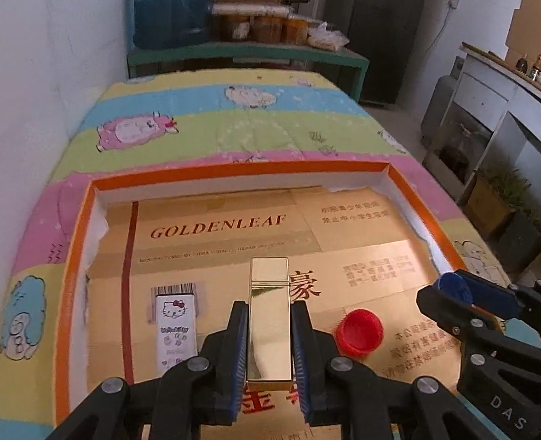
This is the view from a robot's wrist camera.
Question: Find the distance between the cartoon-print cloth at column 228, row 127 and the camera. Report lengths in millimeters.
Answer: 361

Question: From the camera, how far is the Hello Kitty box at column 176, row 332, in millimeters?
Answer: 150

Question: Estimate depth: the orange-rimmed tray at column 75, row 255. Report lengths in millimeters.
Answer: 164

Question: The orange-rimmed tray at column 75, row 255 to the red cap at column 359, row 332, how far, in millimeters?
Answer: 204

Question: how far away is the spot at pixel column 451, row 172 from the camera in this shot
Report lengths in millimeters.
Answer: 1241

